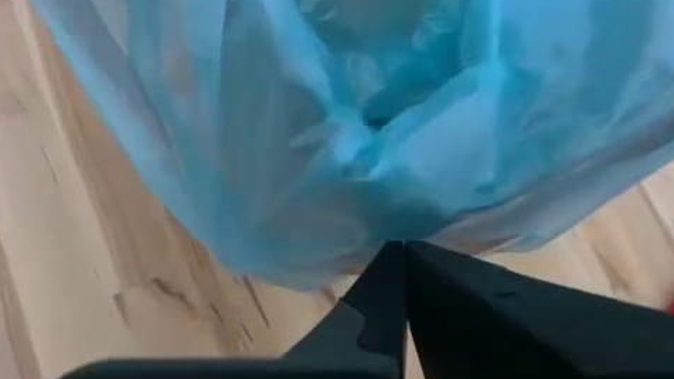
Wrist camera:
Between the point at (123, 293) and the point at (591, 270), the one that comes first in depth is the point at (123, 293).
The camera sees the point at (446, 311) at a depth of 7.7cm.
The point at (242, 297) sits 28.6cm from the camera.
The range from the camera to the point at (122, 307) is 27.3cm.
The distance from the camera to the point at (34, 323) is 26.2cm.
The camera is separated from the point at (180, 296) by 28.0cm.
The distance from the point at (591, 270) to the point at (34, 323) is 36.9cm.
